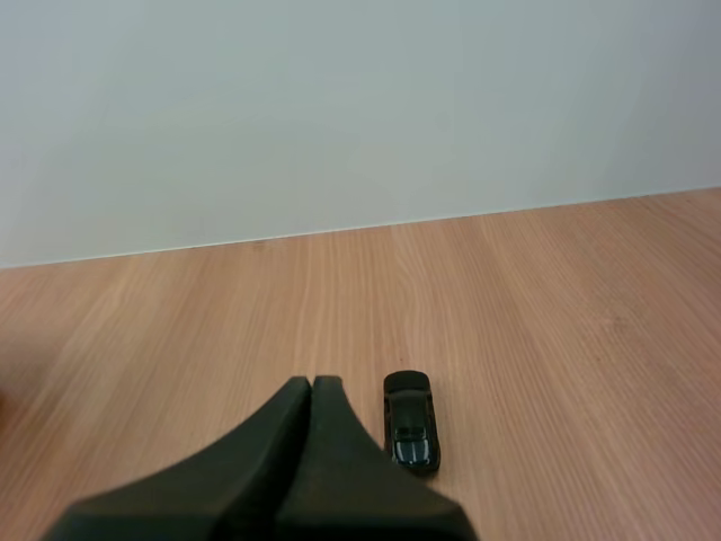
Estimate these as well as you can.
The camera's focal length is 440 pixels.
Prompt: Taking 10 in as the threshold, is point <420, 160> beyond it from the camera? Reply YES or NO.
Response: YES

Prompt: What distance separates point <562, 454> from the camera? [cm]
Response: It's about 22.3 cm away.

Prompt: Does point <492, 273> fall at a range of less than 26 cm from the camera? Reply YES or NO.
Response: NO

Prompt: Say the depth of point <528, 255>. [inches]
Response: I'd estimate 14.5 in.

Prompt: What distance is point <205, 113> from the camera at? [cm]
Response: Its depth is about 36.7 cm.

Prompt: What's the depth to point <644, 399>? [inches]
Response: It's 9.6 in away.

